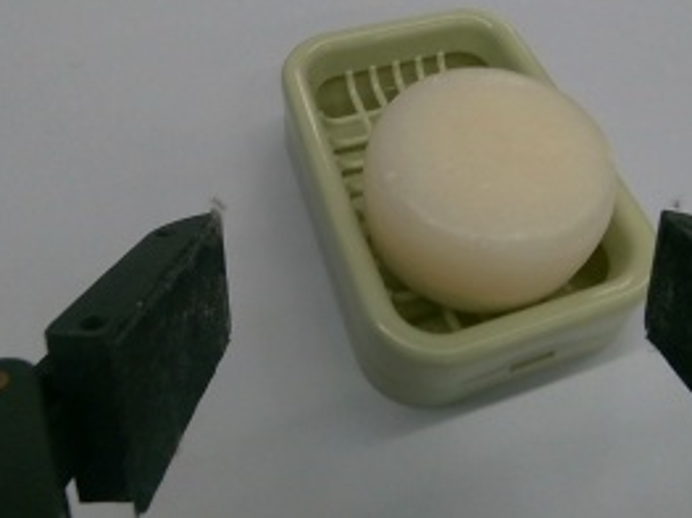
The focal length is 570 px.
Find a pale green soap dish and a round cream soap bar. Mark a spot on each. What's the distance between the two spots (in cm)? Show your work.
Pale green soap dish: pixel (435, 351), depth ≈ 13.6 cm
Round cream soap bar: pixel (488, 169), depth ≈ 15.2 cm
Difference in the image plane ≈ 4.7 cm
Depth difference = 15.2 − 13.6 = 1.6 cm
Straight-line distance = √(difference in the image plane² + depth difference²) = √(4.7² + 1.6²) = 5.0 cm
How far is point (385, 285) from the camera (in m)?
0.16
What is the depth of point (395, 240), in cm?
15.0
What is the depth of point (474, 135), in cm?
15.9
